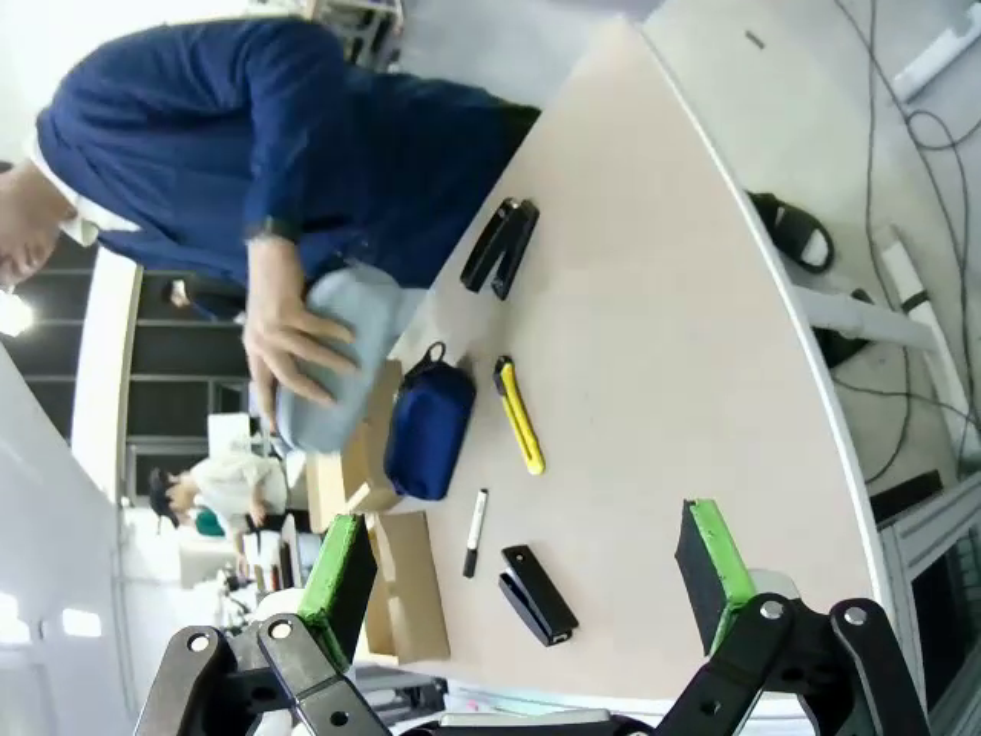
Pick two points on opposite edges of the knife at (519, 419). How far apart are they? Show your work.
True size ≈ 14.2 cm
Endpoints: (499, 357), (537, 474)
Size in pixels = √((537 − 499)² + (474 − 357)²) = 123 px
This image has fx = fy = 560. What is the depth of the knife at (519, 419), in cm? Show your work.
Depth = focal length × true size ÷ size in pixels = 560 × 14.2 ÷ 123 = 64.7 cm
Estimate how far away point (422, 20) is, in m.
2.983
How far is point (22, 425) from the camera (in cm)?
276.8
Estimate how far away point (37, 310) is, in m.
4.813
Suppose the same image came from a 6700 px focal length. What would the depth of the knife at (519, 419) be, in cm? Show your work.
Depth = focal length × true size ÷ size in pixels = 6700 × 14.2 ÷ 123 = 773.5 cm
